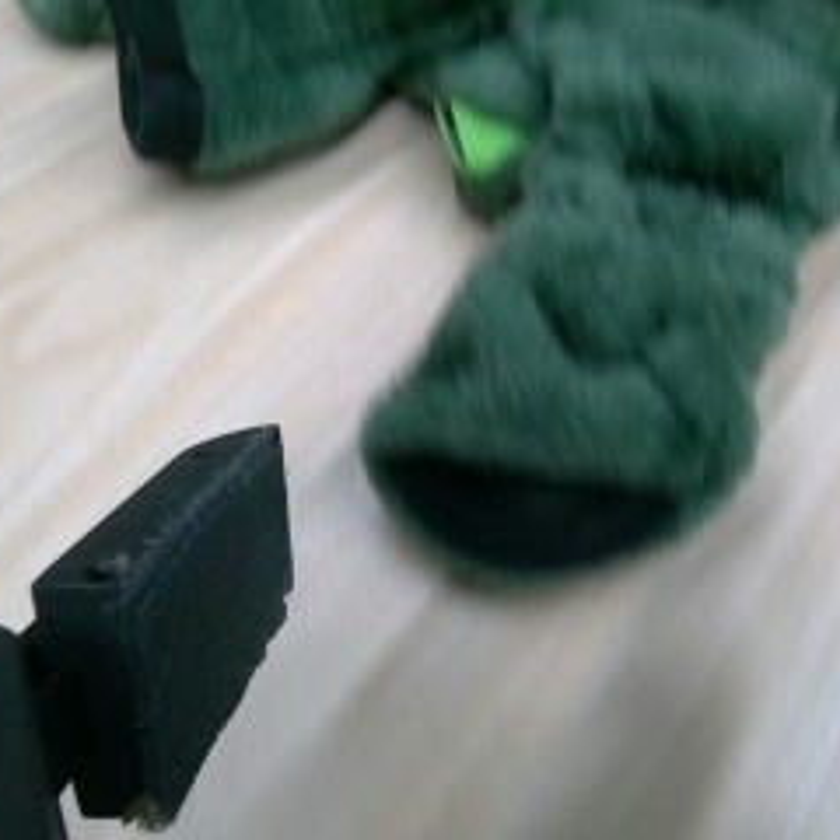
Consider two statements: the small bright green tag @ (481,138) is to the right of the green plush @ (673,131), and the small bright green tag @ (481,138) is to the left of the green plush @ (673,131). Which statement fails, the second claim or the first claim?
[A] the first claim
[B] the second claim
A

Would a robot that believes the green plush @ (673,131) is further right than the small bright green tag @ (481,138) in this view be mistaken?
[A] no
[B] yes
A

